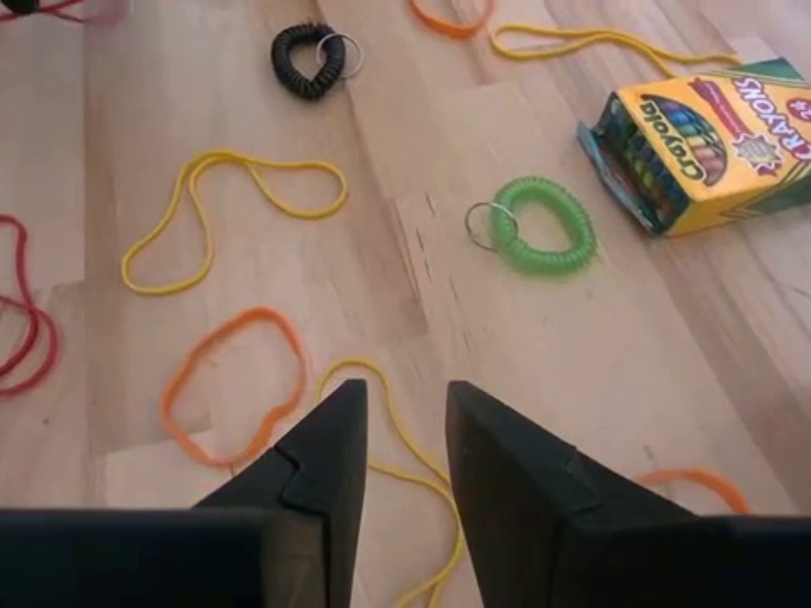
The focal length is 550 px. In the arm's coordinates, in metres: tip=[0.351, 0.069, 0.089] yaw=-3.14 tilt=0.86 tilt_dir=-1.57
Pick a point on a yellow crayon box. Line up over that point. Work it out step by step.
Yellow crayon box: at (722, 137)
Where the gripper would land: (392, 493)
Gap right in the picture ~ 0.155 m
Gap up in the picture ~ 0.154 m
Picture right, in the arm's axes = (cos(yaw), sin(yaw)) = (cos(-3.14), sin(-3.14)) = (-1.000, -0.002)
Picture up, in the arm's axes = (-sin(yaw), cos(yaw)) = (0.002, -1.000)
Move = gap right * picture right + gap up * picture up = 0.155 * (-1.000, -0.002) + 0.154 * (0.002, -1.000) = (-0.155, -0.154) m
Goal = tip + move = (0.351, 0.069) + (-0.155, -0.154) = (0.196, -0.085) m
Distance to move = sqrt((-0.155)**2 + (-0.154)**2) = 0.218 m
Lined up before the move (within 0.02 m)? 0.218 >= 0.02, so no
